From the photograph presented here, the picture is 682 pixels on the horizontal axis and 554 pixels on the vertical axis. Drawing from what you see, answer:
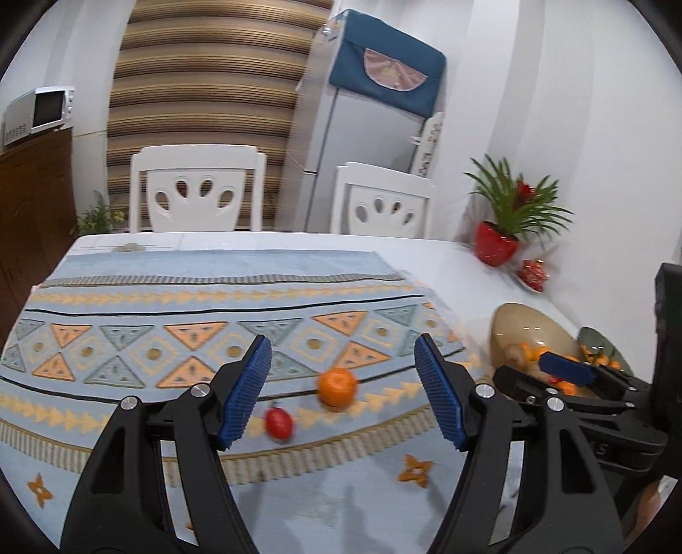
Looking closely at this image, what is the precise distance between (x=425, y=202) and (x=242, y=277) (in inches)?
25.73

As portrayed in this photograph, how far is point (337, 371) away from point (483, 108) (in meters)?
0.884

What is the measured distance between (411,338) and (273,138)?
1587 mm

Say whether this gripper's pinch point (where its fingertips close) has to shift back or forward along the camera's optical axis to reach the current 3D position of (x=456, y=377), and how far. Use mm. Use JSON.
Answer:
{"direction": "back", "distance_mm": 48}

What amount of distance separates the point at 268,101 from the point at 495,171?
1376 millimetres

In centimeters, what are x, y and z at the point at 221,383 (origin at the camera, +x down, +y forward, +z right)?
(3.8, 7.9, -4.1)

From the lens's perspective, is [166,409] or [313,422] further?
[313,422]

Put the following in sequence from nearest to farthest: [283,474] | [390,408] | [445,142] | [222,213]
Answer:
[283,474]
[390,408]
[222,213]
[445,142]

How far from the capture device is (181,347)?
0.255 metres

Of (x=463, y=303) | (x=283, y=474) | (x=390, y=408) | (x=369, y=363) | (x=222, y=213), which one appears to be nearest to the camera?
(x=283, y=474)

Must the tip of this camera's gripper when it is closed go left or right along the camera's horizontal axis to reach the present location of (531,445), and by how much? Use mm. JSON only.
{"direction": "right", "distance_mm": 64}

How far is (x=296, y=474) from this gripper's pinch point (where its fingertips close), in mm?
158

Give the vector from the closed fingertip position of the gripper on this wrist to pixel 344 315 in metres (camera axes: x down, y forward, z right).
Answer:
(0.025, 0.241, 0.005)

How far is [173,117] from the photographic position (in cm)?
115.5

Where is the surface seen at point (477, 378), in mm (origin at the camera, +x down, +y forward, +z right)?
(152, 320, 196)

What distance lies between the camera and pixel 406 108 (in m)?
1.021

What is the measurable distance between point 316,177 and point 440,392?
3.762 ft

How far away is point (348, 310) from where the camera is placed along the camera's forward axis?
38.0 cm

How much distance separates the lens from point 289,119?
57.66 inches

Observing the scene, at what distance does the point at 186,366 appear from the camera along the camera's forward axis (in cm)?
23.9

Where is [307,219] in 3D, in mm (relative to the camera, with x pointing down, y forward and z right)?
(-253, 1225, -157)

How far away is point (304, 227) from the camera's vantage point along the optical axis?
124.7 cm

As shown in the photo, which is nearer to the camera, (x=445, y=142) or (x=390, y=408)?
(x=390, y=408)

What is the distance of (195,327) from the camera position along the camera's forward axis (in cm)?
28.4

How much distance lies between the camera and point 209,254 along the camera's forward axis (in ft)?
1.420

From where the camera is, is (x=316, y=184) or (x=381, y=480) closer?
(x=381, y=480)

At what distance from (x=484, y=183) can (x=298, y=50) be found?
1434mm
